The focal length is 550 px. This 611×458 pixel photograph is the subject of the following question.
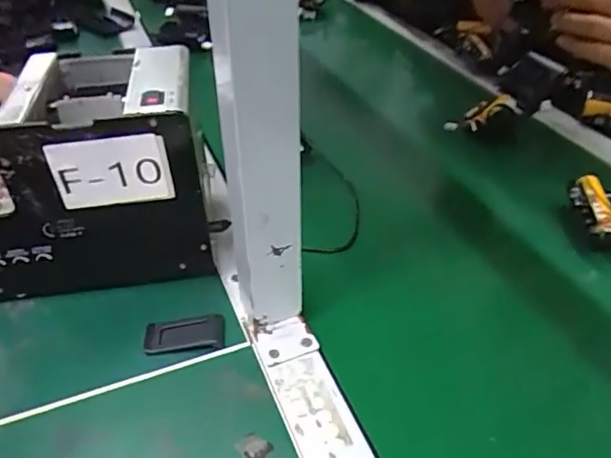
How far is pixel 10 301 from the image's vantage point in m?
0.43

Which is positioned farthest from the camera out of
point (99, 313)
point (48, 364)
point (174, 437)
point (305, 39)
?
point (305, 39)

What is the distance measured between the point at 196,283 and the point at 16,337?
0.432 feet

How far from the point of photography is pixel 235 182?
0.59 m

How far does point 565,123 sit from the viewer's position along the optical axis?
72.4 cm

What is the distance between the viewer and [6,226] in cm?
39.0

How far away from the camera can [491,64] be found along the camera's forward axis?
2.518 feet

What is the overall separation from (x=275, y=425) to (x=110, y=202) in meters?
0.19

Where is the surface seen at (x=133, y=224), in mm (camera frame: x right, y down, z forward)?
(-127, -4, 409)

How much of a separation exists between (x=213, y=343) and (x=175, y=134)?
149 millimetres

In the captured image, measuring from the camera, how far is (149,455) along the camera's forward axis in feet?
1.12

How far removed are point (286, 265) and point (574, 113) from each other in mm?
539

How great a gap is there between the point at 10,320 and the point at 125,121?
0.602 ft

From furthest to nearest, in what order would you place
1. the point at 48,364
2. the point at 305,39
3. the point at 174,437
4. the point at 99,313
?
1. the point at 305,39
2. the point at 99,313
3. the point at 48,364
4. the point at 174,437

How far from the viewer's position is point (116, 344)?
0.40 metres

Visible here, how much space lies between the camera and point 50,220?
0.39 m

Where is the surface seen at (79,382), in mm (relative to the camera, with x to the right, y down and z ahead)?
(-150, 102, 370)

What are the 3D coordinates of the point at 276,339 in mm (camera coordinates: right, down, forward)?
(-21, 81, 400)

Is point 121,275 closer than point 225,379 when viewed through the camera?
No

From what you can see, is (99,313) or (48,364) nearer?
(48,364)

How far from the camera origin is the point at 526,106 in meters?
0.60

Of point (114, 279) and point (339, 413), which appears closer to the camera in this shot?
point (339, 413)

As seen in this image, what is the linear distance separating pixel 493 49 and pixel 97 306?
0.60 metres
